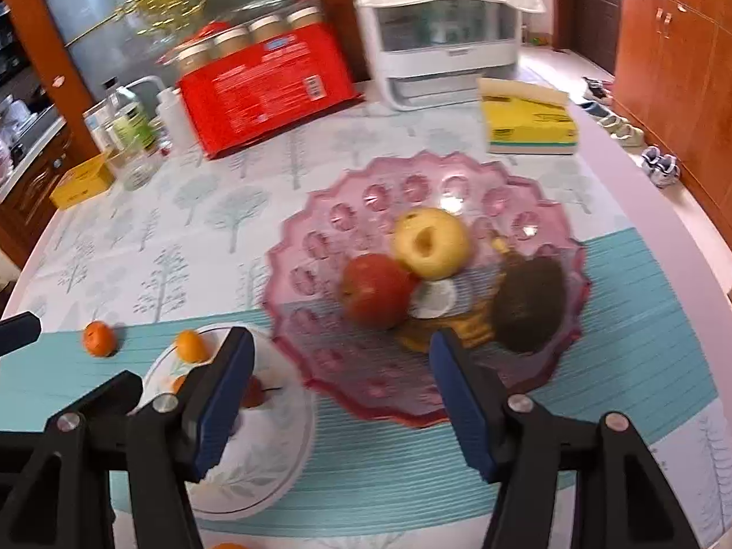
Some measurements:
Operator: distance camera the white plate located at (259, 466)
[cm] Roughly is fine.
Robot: 25
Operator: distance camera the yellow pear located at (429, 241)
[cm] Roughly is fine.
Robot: 31
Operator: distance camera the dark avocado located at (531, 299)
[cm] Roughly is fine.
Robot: 21
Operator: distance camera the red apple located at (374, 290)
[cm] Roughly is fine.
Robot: 27
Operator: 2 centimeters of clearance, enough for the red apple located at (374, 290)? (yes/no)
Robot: no
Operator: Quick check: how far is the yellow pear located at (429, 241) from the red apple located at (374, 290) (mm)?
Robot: 76
